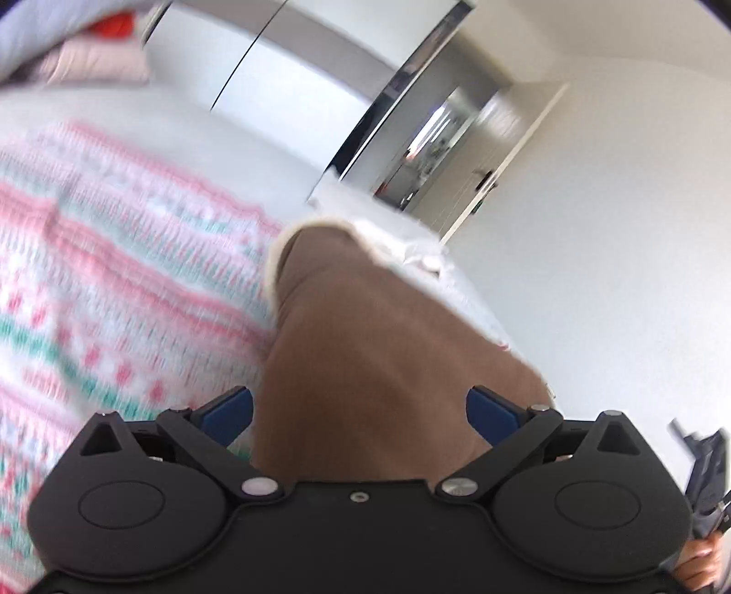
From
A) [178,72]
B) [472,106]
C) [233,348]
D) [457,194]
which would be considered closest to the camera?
[233,348]

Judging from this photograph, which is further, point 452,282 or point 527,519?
point 452,282

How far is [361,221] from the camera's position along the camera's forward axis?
0.94 meters

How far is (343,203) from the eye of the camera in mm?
1012

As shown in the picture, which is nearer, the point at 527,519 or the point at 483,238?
the point at 527,519

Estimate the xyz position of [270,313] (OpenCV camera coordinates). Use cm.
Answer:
(-9.7, 0.5, 36.3)

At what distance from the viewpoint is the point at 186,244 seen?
372 millimetres

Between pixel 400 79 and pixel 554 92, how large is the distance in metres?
1.09

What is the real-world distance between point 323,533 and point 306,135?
2220 mm

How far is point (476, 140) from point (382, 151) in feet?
4.56

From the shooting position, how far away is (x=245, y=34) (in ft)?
4.88

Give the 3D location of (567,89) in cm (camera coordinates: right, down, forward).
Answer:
(145.4, -152.7, 167.3)

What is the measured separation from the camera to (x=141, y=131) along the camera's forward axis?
557 mm

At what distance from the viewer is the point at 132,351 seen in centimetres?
22.0

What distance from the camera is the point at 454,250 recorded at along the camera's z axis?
2.16m

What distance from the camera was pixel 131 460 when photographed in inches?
2.31

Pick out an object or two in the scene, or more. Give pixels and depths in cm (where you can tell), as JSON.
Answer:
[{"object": "brown garment", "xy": [365, 329]}, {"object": "open doorway", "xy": [436, 143], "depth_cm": 394.9}]

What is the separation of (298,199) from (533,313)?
1.30 meters
